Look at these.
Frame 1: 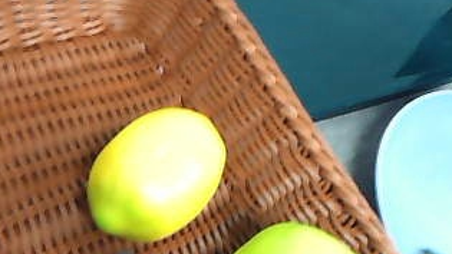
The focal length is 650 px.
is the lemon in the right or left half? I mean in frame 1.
left
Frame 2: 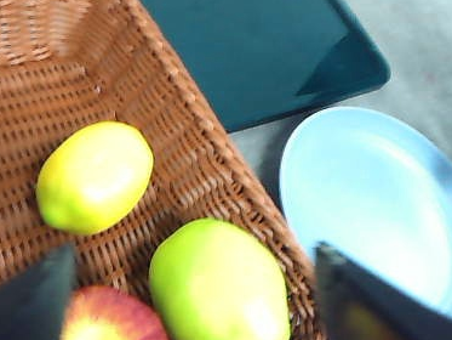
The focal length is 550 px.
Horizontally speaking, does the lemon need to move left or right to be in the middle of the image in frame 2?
right
